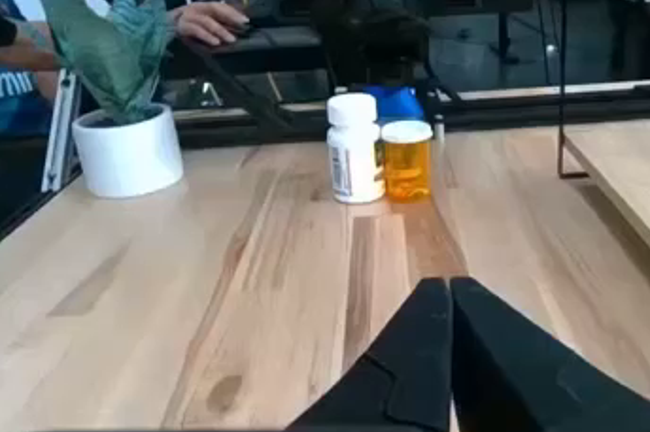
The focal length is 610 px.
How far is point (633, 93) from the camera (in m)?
0.790
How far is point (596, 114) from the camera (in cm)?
74.8
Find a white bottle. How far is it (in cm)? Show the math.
Position in the image: (358, 180)
Edge pixels: (349, 95), (360, 202)
Span in the image = sqrt((360 - 349)^2 + (202 - 95)^2) = 108 px
Real span ≈ 9.9 cm
Depth = focal length * real span / span in the image = 610 * 9.9 / 108 = 55.9 cm
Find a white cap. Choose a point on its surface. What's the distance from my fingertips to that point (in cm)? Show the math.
Where the fingertips would meet: at (457, 301), depth ≈ 10.9 cm
White cap: at (350, 108), depth ≈ 53.6 cm
Forward = object depth - fingertip depth = 53.6 - 10.9 = 42.7 cm
Right of the fingertips ≈ -5.2 cm
Down from the fingertips ≈ -9.6 cm
Distance = sqrt(forward^2 + right^2 + down^2) = sqrt(42.7^2 + (-5.2)^2 + (-9.6)^2) = 44.1 cm
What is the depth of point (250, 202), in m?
0.590
